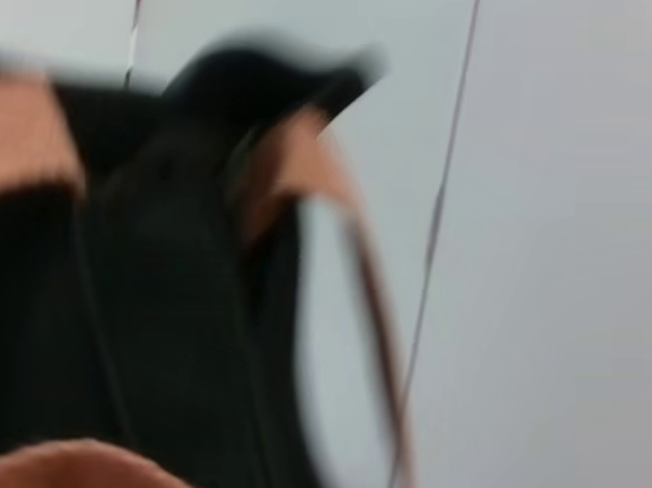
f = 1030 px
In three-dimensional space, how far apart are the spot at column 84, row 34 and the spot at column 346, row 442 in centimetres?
39.8 cm

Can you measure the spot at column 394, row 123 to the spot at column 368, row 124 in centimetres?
2.0 cm

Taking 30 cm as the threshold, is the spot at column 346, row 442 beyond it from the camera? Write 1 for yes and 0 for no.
1

